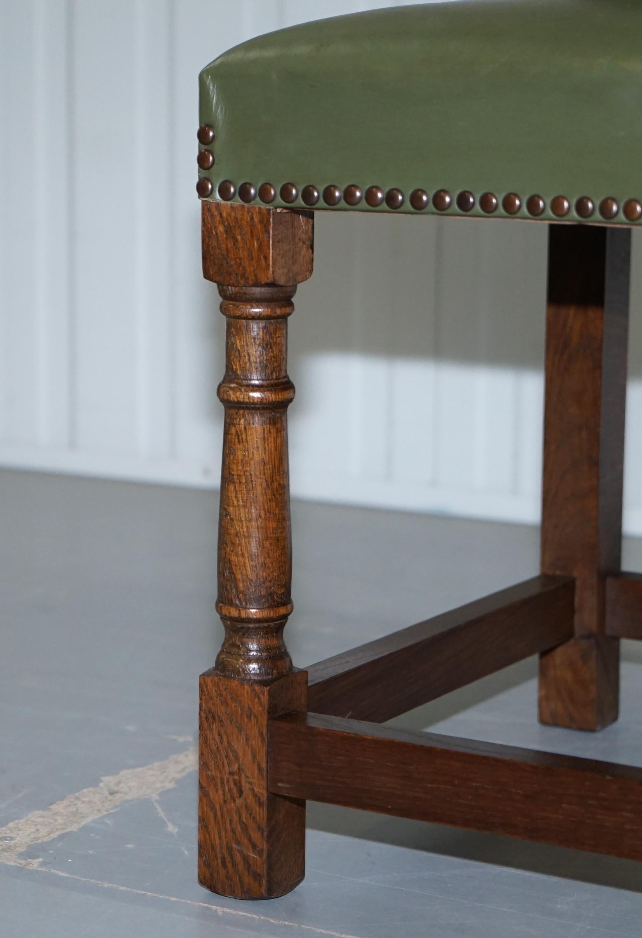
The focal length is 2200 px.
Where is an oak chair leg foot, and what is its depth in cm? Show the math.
Location: (250, 559)
Edge pixels: (246, 897), (260, 207)
Span in pixels = sqrt((260 - 246)**2 + (897 - 207)**2) = 690 px
Real span ~ 37.5 cm
Depth = focal length * real span / span in pixels = 2200 * 37.5 / 690 = 119.6 cm
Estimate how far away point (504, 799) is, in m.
1.133
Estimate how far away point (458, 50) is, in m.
1.093
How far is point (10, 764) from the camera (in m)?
1.423
